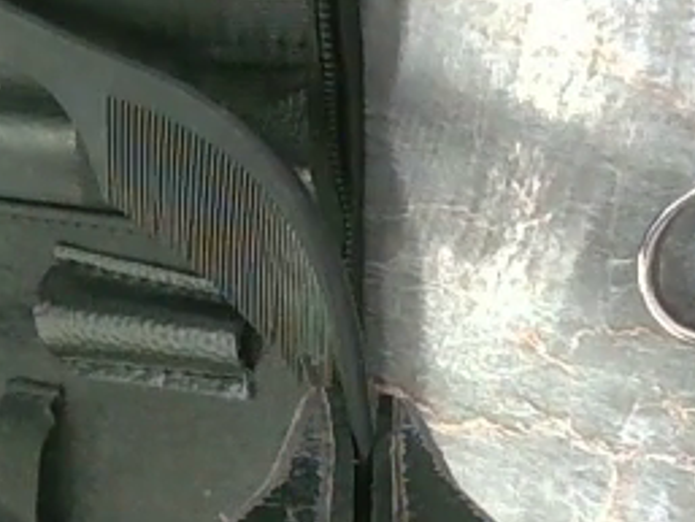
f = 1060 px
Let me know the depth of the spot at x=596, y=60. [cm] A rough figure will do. I'd estimate 17 centimeters.
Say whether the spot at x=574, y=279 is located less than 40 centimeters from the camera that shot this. yep
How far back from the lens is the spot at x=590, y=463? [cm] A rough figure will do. The spot at x=590, y=463 sits about 19 centimeters away.
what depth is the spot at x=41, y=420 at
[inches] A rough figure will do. I'd say 10 inches.
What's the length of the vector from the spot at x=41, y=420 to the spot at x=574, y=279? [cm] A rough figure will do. Just about 13 centimeters.
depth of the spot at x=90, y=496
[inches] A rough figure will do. The camera is 10 inches from the spot at x=90, y=496.
